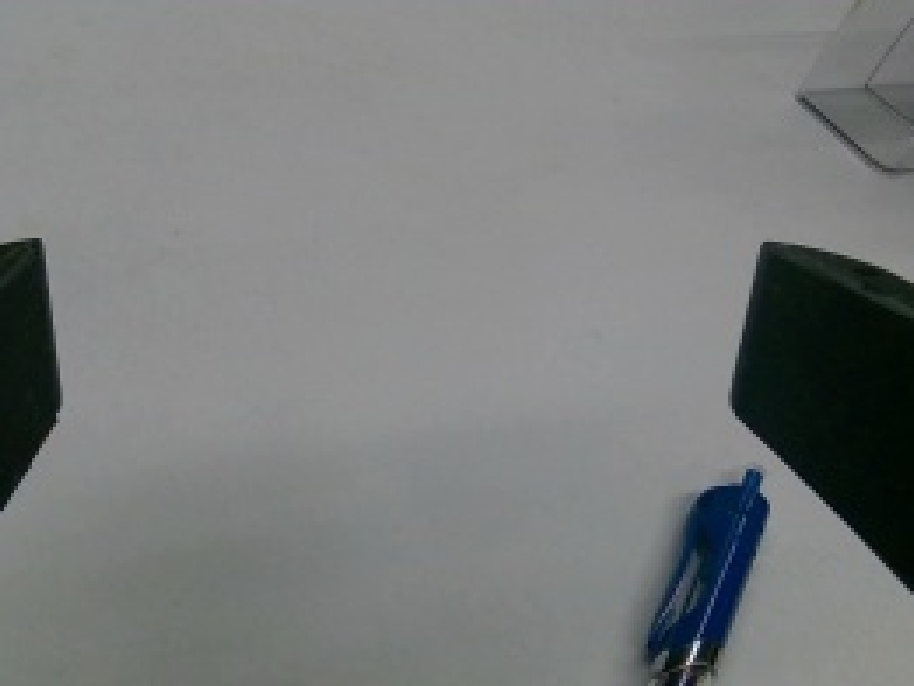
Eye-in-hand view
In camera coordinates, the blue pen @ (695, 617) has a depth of 16.7 centimeters.
